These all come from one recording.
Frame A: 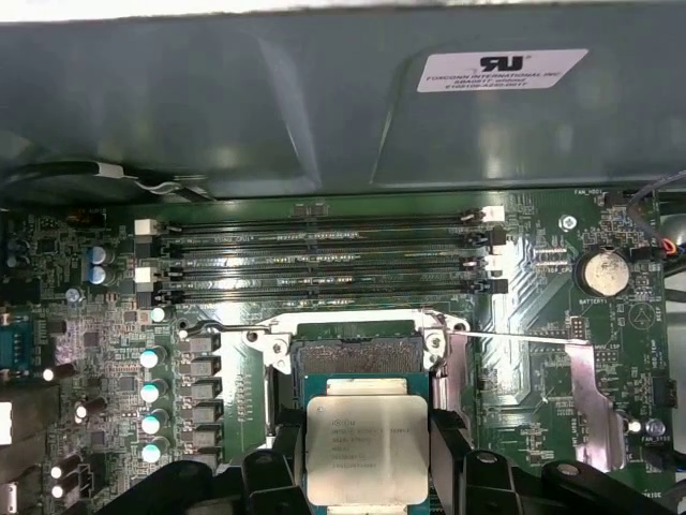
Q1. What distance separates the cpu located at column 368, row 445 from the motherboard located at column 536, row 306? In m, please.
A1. 0.102m

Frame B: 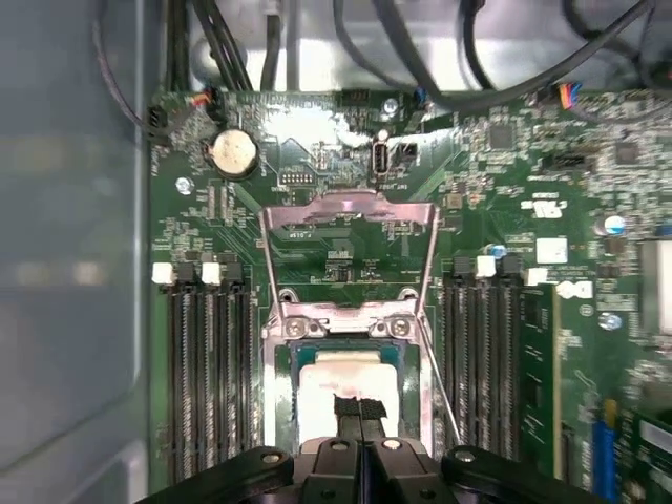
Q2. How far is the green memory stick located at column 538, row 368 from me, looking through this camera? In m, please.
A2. 0.169m

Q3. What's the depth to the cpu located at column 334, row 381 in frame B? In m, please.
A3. 0.182m

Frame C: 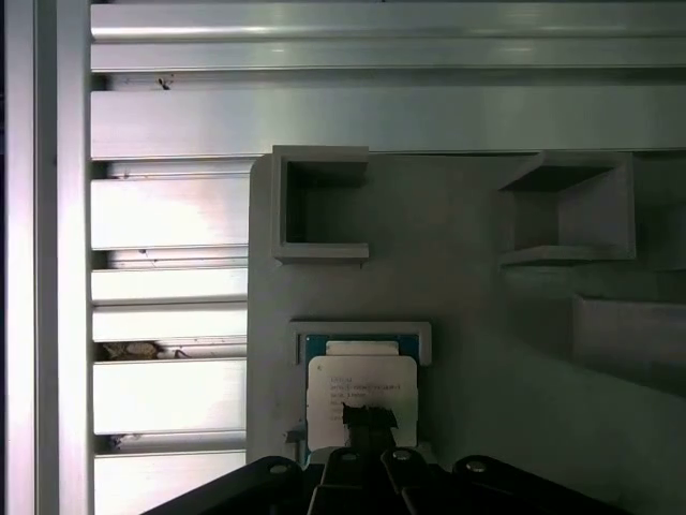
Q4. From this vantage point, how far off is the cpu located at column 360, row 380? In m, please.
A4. 0.165m

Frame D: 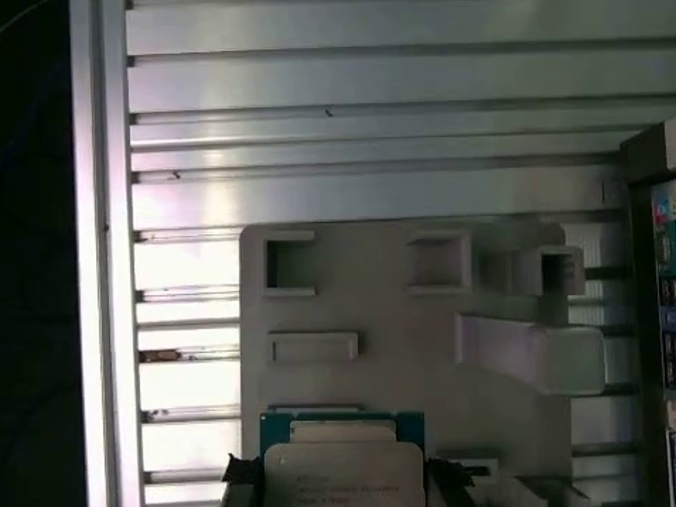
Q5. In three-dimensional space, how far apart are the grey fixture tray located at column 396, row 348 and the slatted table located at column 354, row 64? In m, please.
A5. 0.194m

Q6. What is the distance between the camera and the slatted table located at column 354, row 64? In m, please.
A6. 0.386m

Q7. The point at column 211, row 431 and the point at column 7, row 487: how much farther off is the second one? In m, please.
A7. 0.754m

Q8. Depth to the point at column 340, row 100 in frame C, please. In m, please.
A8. 0.190m

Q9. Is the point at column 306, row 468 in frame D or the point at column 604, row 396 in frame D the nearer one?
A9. the point at column 306, row 468 in frame D

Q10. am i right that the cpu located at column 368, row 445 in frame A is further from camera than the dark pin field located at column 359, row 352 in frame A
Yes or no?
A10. no

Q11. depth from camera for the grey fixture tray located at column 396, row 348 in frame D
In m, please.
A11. 0.368m

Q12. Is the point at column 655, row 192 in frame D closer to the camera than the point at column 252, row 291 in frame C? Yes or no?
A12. no

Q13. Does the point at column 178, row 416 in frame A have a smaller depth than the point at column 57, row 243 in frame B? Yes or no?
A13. no

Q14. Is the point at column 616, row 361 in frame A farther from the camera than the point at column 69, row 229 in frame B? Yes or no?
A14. yes

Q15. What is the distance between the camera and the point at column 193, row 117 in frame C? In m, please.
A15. 0.188m

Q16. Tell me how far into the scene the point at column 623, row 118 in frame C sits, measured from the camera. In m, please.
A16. 0.194m

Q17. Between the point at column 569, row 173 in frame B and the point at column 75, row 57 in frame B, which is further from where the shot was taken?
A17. the point at column 569, row 173 in frame B

